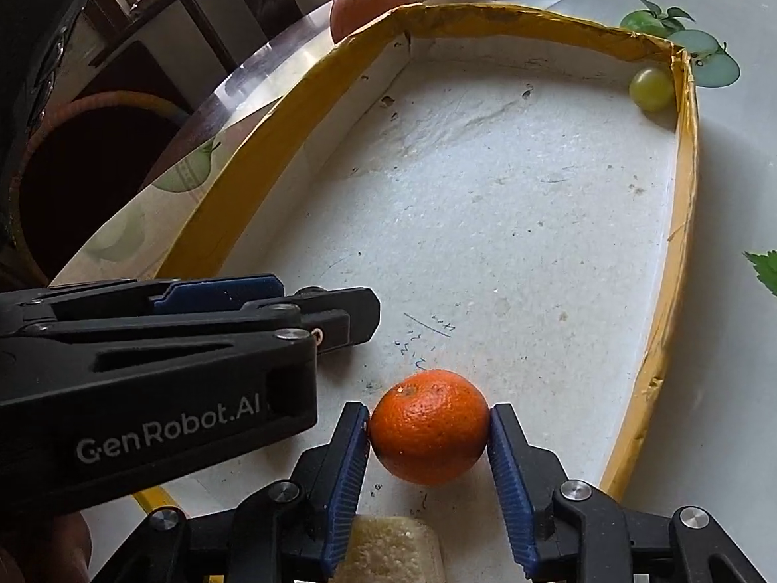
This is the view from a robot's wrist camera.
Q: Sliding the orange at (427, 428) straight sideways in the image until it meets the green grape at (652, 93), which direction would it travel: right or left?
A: right
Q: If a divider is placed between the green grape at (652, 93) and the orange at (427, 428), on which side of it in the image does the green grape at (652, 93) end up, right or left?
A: right
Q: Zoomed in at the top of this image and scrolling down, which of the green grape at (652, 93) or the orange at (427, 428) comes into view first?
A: the green grape
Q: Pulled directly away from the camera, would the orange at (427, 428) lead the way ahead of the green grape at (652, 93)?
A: no
